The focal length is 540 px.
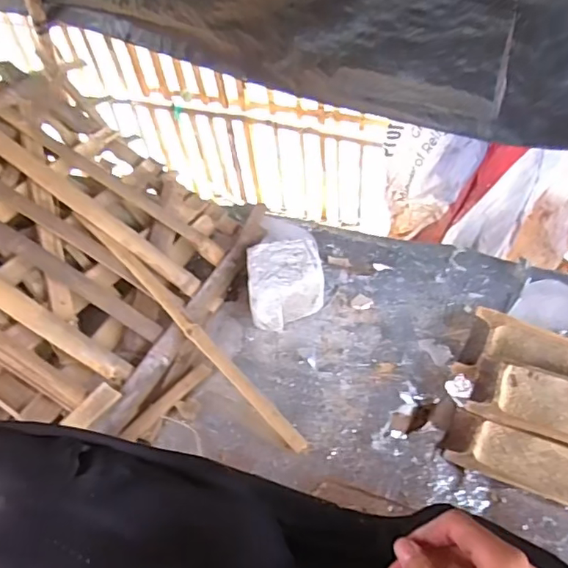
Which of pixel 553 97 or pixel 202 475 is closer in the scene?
pixel 202 475

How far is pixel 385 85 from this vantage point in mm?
1259

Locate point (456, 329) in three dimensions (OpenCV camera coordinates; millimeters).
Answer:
(262, 70, 818)

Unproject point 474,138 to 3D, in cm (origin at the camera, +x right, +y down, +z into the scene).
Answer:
(44.5, -34.0, 125.4)

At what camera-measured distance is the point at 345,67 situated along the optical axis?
4.165ft

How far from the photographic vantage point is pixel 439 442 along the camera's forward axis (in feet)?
2.249

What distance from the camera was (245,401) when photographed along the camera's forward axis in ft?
2.385

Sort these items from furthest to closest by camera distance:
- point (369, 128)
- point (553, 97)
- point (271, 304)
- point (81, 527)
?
point (369, 128)
point (553, 97)
point (271, 304)
point (81, 527)

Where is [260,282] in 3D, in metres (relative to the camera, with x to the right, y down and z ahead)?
(-0.035, -0.002, 0.806)

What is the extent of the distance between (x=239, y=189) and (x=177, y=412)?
4.513ft

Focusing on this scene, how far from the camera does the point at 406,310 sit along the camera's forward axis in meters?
0.847

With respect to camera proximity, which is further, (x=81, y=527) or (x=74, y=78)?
(x=74, y=78)

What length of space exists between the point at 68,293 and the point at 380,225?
1.251 m

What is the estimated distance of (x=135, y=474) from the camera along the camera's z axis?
1.646 feet

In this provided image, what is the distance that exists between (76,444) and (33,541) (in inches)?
3.48

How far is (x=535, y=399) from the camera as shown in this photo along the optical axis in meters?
0.681

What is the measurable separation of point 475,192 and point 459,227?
0.106m

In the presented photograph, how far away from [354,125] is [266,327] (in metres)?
0.987

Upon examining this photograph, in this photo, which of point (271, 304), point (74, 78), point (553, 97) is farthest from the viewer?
point (74, 78)

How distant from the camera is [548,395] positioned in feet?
2.214

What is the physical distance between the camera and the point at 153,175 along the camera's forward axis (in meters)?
0.971

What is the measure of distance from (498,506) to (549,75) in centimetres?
81.3
